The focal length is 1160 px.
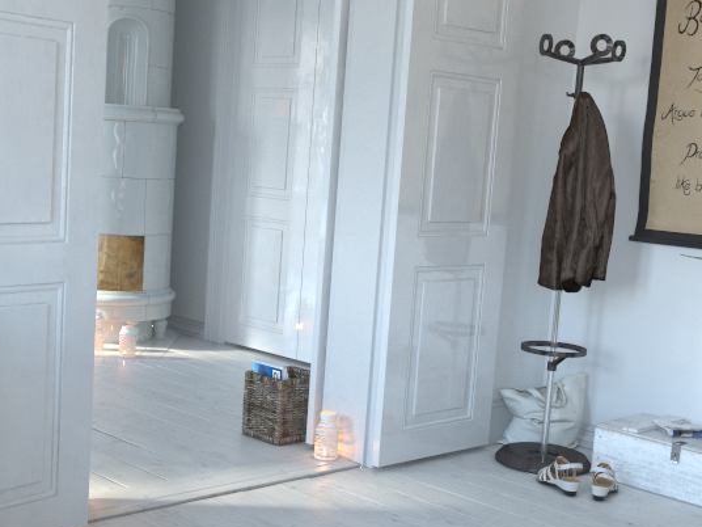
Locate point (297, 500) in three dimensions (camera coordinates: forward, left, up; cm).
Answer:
(392, 18, -80)

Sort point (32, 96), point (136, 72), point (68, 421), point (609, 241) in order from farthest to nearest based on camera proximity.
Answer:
point (136, 72)
point (609, 241)
point (68, 421)
point (32, 96)

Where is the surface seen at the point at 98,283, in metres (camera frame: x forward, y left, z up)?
(6.40, 1.41, -0.11)

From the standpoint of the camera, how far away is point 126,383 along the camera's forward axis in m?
5.53

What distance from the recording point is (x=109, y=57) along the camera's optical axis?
20.9 ft

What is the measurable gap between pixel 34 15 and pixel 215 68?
3.82 m

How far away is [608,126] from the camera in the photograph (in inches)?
194

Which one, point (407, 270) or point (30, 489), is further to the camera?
point (407, 270)

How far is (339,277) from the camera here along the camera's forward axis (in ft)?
14.6

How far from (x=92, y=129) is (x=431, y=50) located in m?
1.47

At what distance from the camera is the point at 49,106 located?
3126mm

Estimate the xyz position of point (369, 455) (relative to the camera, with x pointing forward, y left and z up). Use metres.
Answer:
(4.38, -0.07, -0.73)

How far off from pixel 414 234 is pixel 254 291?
2406mm

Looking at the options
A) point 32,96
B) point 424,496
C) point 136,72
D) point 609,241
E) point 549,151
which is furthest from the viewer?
point 136,72

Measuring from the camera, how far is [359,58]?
436 centimetres

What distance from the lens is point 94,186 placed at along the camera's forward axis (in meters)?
3.29

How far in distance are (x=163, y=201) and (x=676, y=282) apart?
9.88 feet

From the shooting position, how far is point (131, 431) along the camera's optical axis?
15.2 feet

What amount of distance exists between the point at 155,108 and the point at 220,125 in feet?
1.53

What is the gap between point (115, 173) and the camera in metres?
6.34

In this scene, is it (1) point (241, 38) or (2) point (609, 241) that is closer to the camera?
(2) point (609, 241)

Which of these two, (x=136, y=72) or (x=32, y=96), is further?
(x=136, y=72)

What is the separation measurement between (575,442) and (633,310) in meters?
0.61
